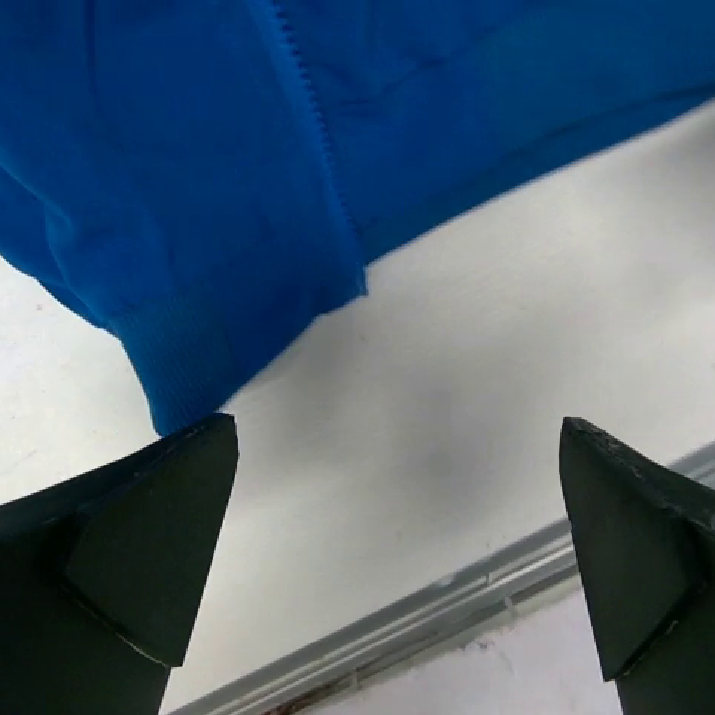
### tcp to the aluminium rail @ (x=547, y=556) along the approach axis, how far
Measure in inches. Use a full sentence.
In the pointing direction, the distance still to close between the jaws and the aluminium rail @ (x=547, y=556) is 1.3 inches.

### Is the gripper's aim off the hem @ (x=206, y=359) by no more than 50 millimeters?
no

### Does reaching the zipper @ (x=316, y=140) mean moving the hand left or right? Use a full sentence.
Aligning the TCP with the zipper @ (x=316, y=140) requires a shift to the left.

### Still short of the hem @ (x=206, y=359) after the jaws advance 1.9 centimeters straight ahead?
yes

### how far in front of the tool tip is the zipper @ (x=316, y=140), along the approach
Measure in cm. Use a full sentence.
The along-axis distance from the fingertips to the zipper @ (x=316, y=140) works out to 9.5 centimeters.

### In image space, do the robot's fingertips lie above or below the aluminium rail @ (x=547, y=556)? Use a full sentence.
In the 2D image, the robot's fingertips are above the aluminium rail @ (x=547, y=556).

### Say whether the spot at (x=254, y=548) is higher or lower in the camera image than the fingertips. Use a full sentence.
The spot at (x=254, y=548) is lower in the camera image.

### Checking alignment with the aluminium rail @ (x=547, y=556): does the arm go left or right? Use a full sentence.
Relative to my fingers, the aluminium rail @ (x=547, y=556) is on my right.

